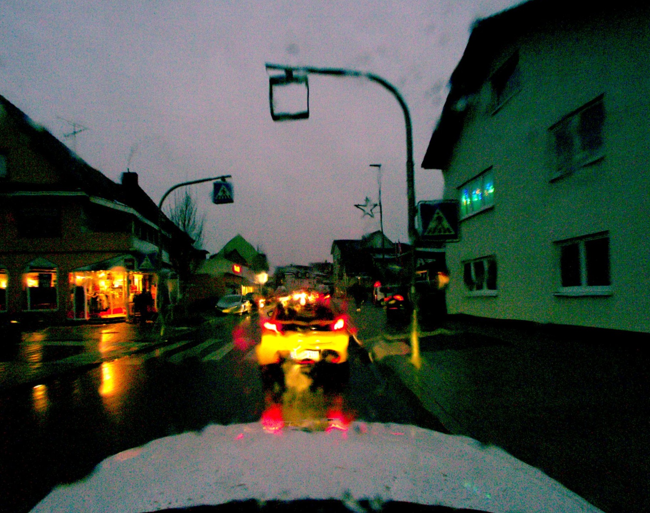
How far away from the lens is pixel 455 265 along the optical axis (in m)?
13.7

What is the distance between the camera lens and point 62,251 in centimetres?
1806

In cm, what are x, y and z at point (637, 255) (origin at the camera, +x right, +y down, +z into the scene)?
(575, 1, 682)

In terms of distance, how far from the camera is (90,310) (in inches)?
693

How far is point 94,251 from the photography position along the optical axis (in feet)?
60.2

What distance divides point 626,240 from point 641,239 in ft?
0.91

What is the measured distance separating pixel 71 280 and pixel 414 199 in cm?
1818

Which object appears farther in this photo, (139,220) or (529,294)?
(139,220)

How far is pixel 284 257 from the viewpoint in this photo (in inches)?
243

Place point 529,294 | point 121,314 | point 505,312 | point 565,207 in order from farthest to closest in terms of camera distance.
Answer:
1. point 121,314
2. point 505,312
3. point 529,294
4. point 565,207

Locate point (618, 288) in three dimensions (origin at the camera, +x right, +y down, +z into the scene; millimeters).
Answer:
(5741, 660, 7166)

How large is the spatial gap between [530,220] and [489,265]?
2499 millimetres

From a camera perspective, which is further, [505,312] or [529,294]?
[505,312]

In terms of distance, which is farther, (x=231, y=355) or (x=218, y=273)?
(x=218, y=273)

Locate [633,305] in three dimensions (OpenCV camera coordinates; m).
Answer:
(5.77, 0.94, 6.83)

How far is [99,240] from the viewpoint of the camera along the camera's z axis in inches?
728

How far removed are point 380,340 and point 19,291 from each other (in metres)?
19.4

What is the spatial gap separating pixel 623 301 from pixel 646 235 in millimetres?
1276

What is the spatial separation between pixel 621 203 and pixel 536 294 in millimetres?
2927

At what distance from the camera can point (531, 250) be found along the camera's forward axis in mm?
9584

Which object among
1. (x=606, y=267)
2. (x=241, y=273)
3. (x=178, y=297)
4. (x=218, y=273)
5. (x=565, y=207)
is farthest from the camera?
(x=241, y=273)

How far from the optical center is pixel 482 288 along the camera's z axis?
1247 cm

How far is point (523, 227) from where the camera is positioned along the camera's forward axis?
32.6 ft
